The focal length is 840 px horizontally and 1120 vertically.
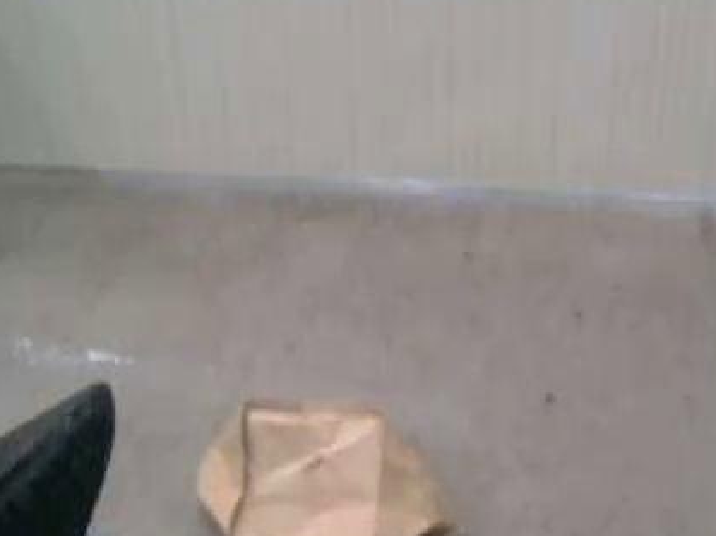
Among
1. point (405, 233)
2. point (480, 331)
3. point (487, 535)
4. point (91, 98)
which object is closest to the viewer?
point (487, 535)

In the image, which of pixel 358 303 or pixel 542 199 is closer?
pixel 358 303

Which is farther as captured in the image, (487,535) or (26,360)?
(26,360)

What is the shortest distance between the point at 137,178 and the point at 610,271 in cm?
74.2

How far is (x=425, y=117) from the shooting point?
3.953 ft

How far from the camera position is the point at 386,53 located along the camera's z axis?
1191 mm

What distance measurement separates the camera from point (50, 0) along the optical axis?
4.269 feet

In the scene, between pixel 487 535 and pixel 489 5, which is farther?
pixel 489 5

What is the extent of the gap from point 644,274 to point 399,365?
1.061 feet

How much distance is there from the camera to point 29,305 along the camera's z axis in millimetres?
1015

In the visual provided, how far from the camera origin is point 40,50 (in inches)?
52.50

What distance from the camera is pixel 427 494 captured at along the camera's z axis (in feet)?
2.015

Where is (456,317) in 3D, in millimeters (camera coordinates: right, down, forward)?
(105, 42, 890)

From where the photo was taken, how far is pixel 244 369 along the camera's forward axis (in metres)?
0.856

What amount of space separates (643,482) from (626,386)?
0.404 ft

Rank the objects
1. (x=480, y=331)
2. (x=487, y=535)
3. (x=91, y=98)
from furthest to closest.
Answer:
(x=91, y=98), (x=480, y=331), (x=487, y=535)

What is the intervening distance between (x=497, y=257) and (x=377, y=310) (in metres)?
0.181

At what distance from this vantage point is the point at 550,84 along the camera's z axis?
1.143 meters

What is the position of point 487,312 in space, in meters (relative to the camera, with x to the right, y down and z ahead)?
(0.139, 0.038, 0.894)

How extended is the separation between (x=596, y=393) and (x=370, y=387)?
209 mm

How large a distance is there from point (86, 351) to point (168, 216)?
31.3cm

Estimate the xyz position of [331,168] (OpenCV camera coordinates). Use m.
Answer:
(-0.037, -0.105, 1.268)

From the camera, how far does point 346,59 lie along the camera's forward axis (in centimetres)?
120.8
